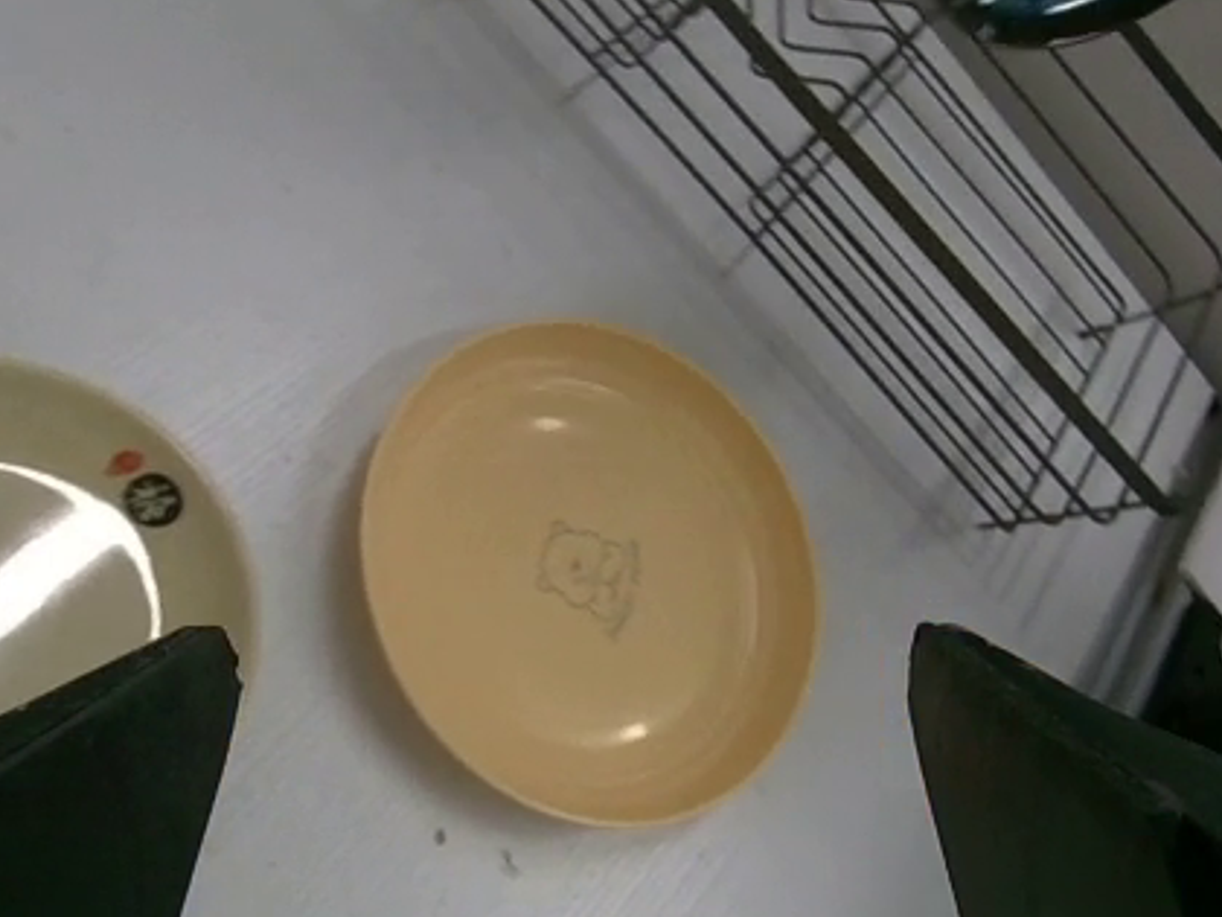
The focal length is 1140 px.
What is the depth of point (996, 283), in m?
0.644
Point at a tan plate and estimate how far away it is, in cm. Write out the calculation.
Position in the image: (594, 598)
Endpoints: (589, 327), (589, 822)
Apparent size = 822 − 327 = 495 px
Real size ≈ 19.1 cm
Depth = focal length × real size / apparent size = 1140 × 19.1 / 495 = 44.0 cm
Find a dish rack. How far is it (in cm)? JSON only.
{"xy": [1022, 234], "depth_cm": 66.9}
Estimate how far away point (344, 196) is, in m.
0.442
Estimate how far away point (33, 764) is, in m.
0.100
